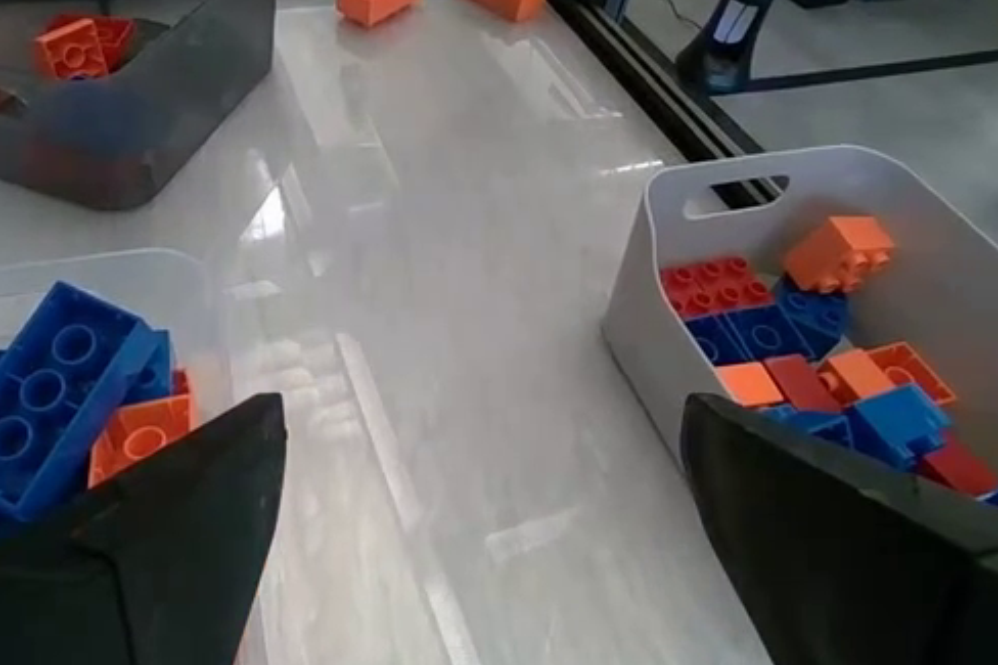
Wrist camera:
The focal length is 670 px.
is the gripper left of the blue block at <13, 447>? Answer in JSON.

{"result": false}

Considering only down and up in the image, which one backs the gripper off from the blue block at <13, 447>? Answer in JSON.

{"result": "up"}

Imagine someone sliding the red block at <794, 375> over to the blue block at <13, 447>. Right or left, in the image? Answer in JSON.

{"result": "left"}

